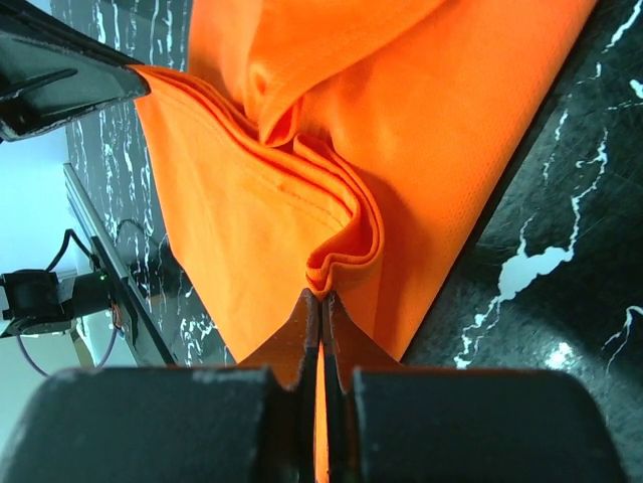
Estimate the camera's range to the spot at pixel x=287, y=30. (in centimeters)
16.8 centimeters
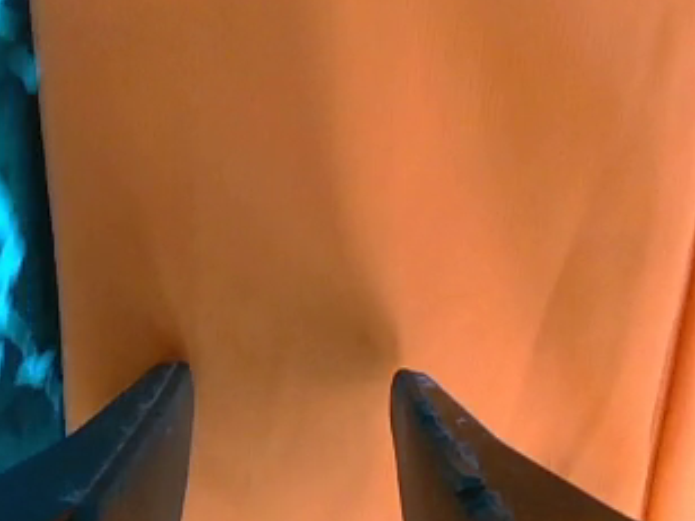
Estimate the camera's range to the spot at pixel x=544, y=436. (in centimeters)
17.5 centimeters
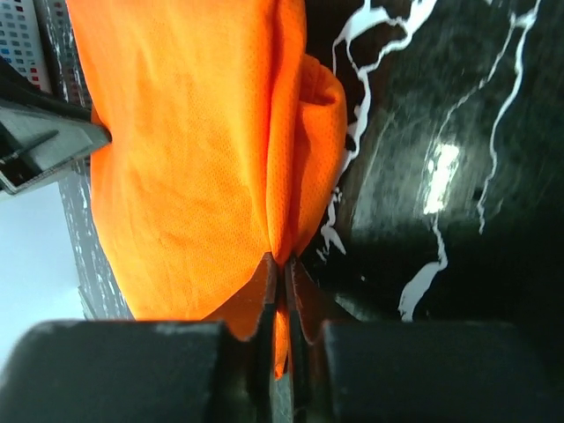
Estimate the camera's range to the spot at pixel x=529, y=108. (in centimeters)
7.6 centimeters
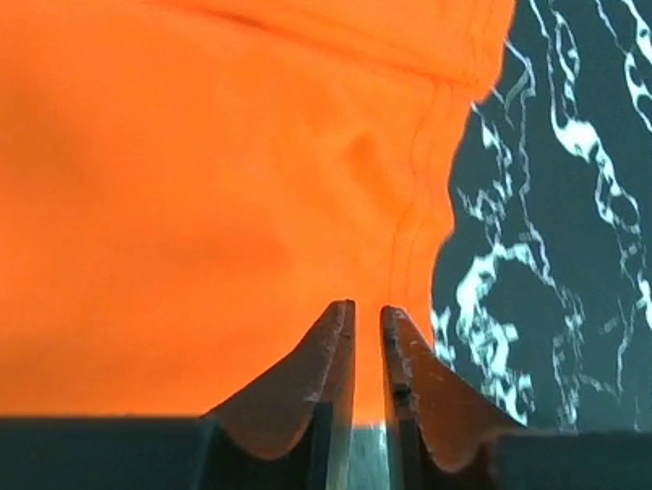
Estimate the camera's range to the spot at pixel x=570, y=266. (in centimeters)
26.8 centimeters
